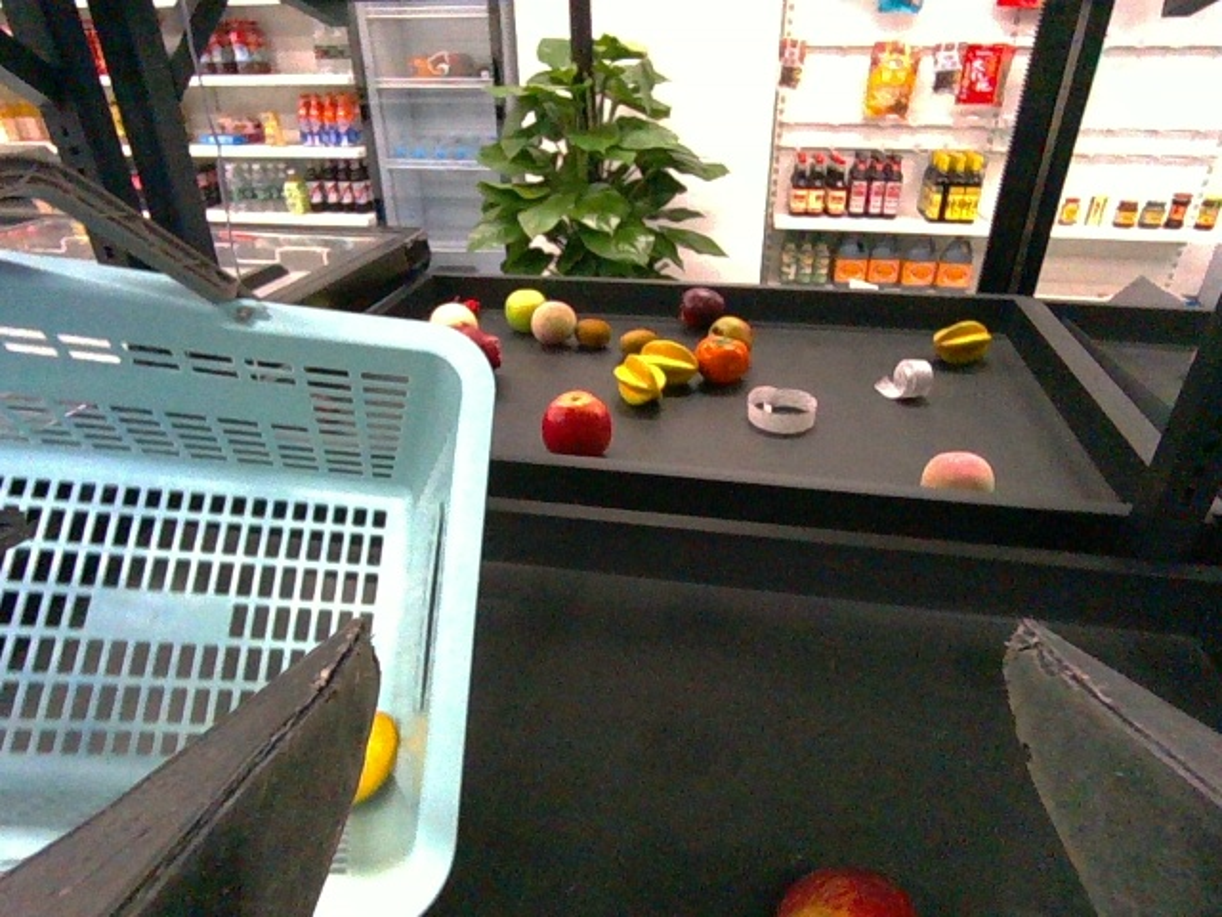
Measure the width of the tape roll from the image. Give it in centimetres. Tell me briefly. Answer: I'd put it at 9.9 cm.
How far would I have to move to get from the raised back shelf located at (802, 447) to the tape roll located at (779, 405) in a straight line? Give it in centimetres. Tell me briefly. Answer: approx 10.7 cm
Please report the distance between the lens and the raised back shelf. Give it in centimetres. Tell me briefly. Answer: 104.7 cm.
